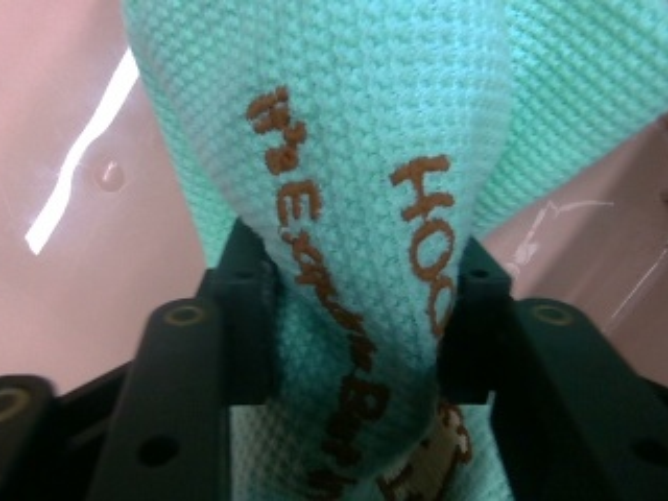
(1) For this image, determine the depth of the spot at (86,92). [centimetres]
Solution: ~11.0 centimeters
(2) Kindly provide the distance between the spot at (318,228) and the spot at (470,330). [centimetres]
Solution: ~3.2 centimeters
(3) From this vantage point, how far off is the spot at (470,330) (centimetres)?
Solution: ~7.9 centimeters
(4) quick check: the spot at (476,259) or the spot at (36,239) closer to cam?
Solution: the spot at (476,259)
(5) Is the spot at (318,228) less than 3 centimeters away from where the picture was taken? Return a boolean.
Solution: false
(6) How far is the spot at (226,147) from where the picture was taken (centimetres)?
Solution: ~7.4 centimeters
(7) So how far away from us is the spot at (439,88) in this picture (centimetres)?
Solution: ~6.9 centimeters
